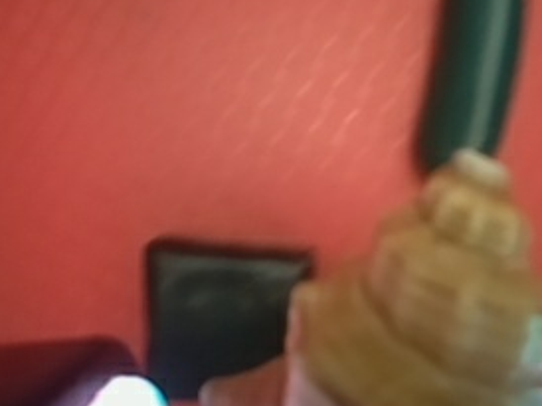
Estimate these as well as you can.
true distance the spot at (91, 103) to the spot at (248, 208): 6 cm
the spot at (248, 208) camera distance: 20 cm
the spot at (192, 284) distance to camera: 18 cm
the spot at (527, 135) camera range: 19 cm
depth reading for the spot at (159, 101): 20 cm
